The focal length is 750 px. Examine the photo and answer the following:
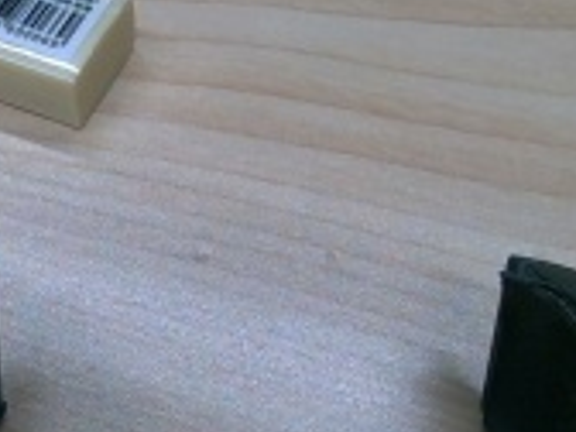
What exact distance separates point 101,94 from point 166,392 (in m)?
0.055

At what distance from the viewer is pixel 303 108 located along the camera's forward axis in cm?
13.4

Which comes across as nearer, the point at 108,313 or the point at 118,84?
the point at 108,313

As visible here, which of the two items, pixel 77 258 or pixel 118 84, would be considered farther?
pixel 118 84

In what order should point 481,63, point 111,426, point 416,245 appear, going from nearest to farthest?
point 111,426, point 416,245, point 481,63

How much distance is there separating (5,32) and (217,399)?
0.068m

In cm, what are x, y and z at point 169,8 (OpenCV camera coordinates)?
(-2.3, -3.9, 14.4)

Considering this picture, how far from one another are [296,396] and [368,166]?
1.68 inches

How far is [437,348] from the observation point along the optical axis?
0.368 feet

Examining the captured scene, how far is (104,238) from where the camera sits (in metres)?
0.115

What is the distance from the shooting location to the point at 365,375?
108mm

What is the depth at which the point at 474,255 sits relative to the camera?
4.79 inches

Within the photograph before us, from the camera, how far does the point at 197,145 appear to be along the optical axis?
0.127m

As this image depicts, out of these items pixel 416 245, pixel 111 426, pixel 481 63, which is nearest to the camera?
pixel 111 426

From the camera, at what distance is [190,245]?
0.116 metres

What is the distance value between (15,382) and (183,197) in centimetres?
4.0

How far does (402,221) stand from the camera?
0.406 feet

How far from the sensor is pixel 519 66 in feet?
0.478

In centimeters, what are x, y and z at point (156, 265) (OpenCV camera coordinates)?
(-2.1, 0.8, 11.3)

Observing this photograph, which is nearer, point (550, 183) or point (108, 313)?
point (108, 313)

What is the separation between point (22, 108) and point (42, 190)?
0.056ft

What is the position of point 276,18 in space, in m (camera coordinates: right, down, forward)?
(-0.003, -0.037, 0.145)

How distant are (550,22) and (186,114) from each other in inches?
2.86
